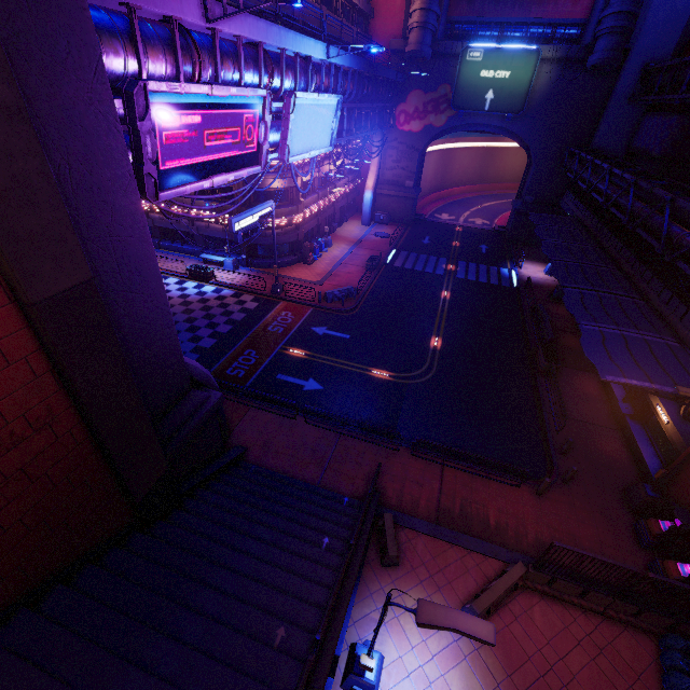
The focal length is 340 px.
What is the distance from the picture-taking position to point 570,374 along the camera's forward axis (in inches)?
867

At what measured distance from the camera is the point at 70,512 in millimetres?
7953

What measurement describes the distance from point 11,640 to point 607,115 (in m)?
51.2

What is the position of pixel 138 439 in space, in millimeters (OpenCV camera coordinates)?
(-5400, 2467, 9023)

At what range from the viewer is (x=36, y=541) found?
7316mm

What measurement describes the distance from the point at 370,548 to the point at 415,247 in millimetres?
33845

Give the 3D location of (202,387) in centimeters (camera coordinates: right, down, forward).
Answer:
(-561, 167, 1355)

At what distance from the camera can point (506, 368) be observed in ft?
73.8

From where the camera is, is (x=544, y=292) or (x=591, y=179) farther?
(x=544, y=292)

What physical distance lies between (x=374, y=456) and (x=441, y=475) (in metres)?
3.09

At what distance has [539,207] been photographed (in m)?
40.8

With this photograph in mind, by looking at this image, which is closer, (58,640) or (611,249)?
(58,640)

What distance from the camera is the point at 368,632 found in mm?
10789

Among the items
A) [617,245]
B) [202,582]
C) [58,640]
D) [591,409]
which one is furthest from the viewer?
[617,245]

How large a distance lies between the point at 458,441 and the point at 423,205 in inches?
1846

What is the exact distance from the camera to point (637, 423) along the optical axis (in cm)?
1783

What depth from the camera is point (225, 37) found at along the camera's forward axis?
13.9 metres

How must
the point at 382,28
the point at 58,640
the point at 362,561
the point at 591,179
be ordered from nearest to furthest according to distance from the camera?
the point at 58,640 < the point at 362,561 < the point at 591,179 < the point at 382,28

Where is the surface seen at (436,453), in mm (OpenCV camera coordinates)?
(4349, 5172, 16469)

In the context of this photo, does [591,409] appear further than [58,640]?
Yes

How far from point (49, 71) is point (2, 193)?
3011 mm

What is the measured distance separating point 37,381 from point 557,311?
3279 cm

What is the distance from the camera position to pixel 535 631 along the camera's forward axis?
11062 millimetres
